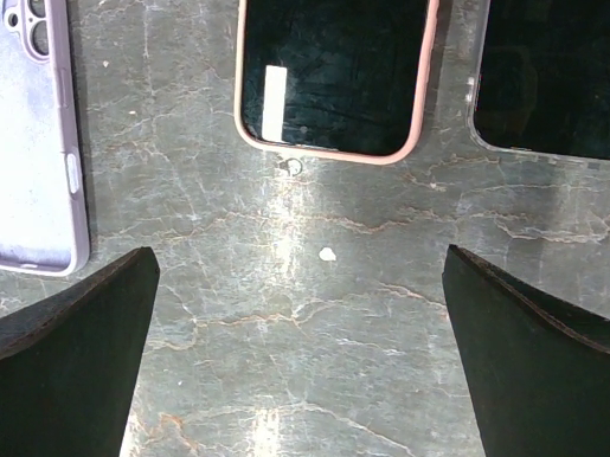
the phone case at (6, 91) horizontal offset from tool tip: 15.0 cm to the left
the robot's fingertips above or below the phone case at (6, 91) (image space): below
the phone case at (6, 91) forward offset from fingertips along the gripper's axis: 12.7 cm
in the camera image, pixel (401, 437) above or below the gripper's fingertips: below
